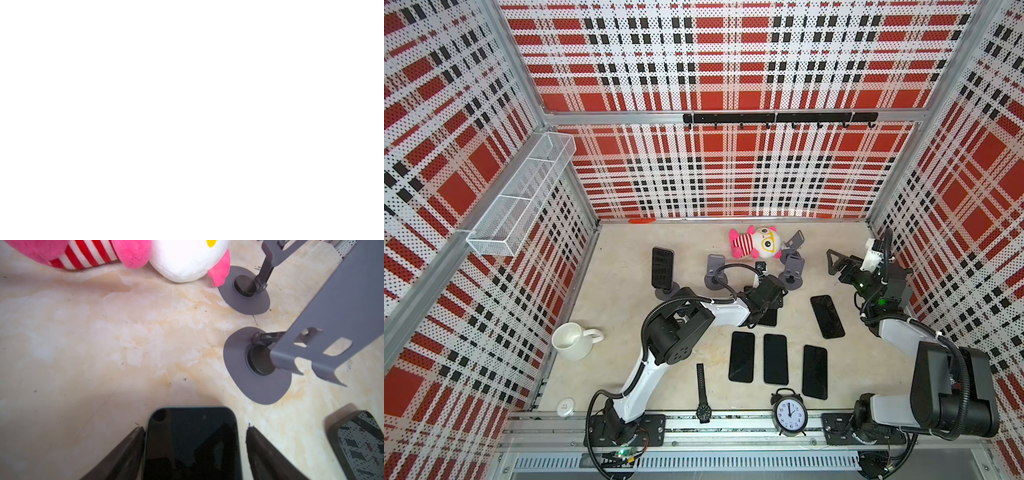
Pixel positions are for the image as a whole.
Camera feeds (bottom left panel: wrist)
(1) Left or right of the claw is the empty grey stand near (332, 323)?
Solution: right
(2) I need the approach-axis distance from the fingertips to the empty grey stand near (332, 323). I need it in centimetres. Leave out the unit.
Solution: 2.0
